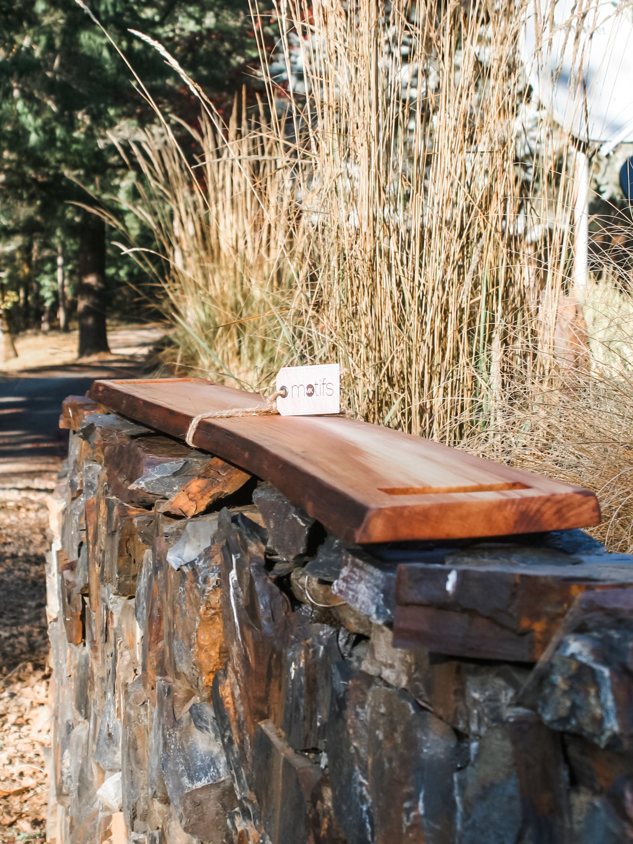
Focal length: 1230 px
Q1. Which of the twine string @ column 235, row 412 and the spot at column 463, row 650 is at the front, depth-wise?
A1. The spot at column 463, row 650.

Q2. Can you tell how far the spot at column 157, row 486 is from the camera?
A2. 150 cm.

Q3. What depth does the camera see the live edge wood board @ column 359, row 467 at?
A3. 116 cm.

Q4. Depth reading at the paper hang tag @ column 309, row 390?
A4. 151 cm.

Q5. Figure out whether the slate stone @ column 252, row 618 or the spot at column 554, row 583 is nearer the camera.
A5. The spot at column 554, row 583.

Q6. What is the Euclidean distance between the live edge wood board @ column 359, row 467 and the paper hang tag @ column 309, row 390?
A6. 36 cm.

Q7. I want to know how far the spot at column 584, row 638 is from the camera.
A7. 91 cm.

